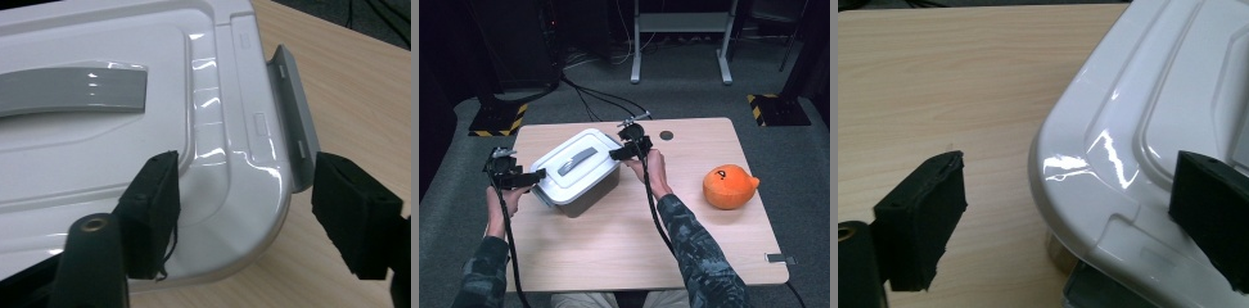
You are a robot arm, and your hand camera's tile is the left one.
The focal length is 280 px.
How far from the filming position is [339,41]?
0.305 m

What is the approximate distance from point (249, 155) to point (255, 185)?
0.041ft

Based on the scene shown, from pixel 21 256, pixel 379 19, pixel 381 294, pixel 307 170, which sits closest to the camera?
pixel 21 256

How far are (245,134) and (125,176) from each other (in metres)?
0.052

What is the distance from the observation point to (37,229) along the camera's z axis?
103mm

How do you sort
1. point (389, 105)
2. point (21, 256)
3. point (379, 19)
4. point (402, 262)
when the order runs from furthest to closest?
1. point (379, 19)
2. point (389, 105)
3. point (21, 256)
4. point (402, 262)

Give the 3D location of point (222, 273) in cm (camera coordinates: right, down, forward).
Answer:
(0.7, 4.7, 10.8)

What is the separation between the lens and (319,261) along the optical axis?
204 mm

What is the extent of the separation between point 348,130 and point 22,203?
0.251 meters

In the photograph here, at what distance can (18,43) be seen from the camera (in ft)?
0.596

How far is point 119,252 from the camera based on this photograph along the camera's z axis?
55mm

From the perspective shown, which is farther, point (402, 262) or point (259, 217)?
point (259, 217)

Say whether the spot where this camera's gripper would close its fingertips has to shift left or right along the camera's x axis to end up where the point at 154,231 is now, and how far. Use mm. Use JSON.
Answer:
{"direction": "left", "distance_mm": 28}

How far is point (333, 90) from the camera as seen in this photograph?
0.275 m

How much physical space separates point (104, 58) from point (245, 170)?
0.118 metres

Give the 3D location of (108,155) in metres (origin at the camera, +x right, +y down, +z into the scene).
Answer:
(-0.042, 0.001, 0.123)

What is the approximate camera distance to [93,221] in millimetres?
65

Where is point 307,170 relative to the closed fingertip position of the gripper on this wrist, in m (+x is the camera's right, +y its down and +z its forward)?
(0.030, -0.001, 0.012)

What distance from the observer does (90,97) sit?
0.462 ft

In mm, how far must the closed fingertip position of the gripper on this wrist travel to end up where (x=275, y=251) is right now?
128

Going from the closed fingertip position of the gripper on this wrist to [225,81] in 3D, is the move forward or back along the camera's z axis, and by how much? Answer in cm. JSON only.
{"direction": "forward", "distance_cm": 2.8}

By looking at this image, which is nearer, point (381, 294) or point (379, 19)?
point (381, 294)

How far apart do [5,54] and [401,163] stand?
0.995 feet

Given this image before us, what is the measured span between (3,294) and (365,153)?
0.846 ft

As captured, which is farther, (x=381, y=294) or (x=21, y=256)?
(x=381, y=294)

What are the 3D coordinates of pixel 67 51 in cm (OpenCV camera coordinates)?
(-8.3, -6.3, 17.3)

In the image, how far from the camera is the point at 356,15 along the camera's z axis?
3.915 feet
